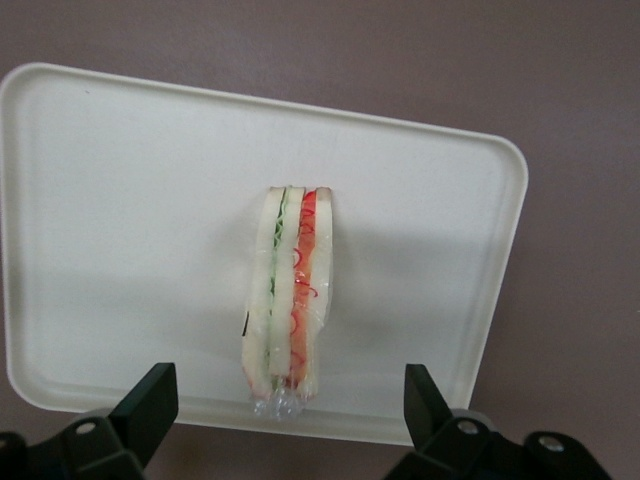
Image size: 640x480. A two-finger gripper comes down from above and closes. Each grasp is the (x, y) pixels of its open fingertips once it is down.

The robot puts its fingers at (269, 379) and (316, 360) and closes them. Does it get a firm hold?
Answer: No

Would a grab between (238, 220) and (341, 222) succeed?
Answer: No

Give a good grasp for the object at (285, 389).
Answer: [[212, 314], [356, 328]]

